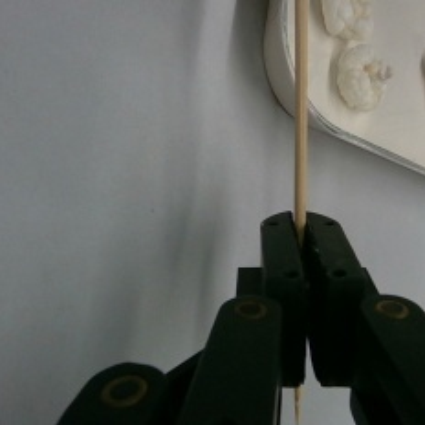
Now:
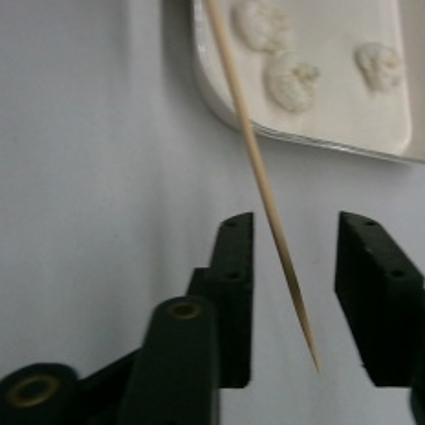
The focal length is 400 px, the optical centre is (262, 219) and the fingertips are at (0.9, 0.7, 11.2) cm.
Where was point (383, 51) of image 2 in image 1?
out of view
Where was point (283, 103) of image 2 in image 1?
[346, 98]
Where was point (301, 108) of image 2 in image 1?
[363, 108]
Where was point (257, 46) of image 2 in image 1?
[333, 31]
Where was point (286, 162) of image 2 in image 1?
[335, 161]
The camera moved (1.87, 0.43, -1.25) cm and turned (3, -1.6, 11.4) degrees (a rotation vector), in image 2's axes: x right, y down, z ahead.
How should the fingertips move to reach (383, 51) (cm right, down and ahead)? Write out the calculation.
Same point in image 1: out of view, so can't triangulate
Depth by eye ≈ 20.1 cm
Right of the camera = (x − centre x) × depth / focal length = (383 − 262) × 20.1 / 400 = 6.1 cm
Down from the camera = (y − centre y) × depth / focal length = (51 − 219) × 20.1 / 400 = -8.4 cm
From the fingertips = (right, down, depth) − fingertips = (6.1, -8.4, 20.1) − (0.9, 0.7, 11.2) = (5.2, -9.1, 8.9) cm
Is that point where the fingertips would close? no
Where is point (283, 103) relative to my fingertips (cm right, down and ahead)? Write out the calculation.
Same point in image 1: (346, 98)
Lens distortion: small
With the camera's turn undone = (346, 98) rotated by (-3, 1.6, -11.4) degrees = (333, 105)
Shift in x = 333 − 283 = 50 px
Pixels from centre = 333 − 262 = 71 px
Depth = (focal length × move right − pixels from centre × move ahead) / shift = (400 × 1.87 − 71 × (-1.25)) / 50 = (748 − (-88.75)) / 50 = 836.75 / 50 = 16.7 cm
Right of the camera = (x − centre x) × depth / focal length = (283 − 262) × 16.7 / 400 = 0.9 cm
Down from the camera = (y − centre y) × depth / focal length = (103 − 219) × 16.7 / 400 = -4.8 cm
From the fingertips = (right, down, depth) − fingertips = (0.9, -4.8, 16.7) − (0.9, 0.7, 11.2) = (0.0, -5.5, 5.5) cm
Is that point where the fingertips would close? no
